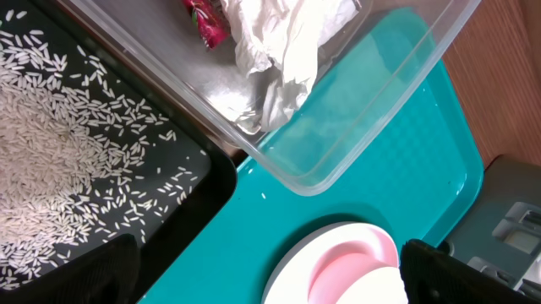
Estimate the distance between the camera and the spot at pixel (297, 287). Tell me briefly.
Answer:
30.3cm from the camera.
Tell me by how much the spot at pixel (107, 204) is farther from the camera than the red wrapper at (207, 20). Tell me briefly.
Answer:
It's 4.0cm farther away.
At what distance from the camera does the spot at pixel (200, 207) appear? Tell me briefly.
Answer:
The spot at pixel (200, 207) sits about 23.0cm away.
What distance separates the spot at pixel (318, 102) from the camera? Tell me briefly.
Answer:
About 25.6cm from the camera.
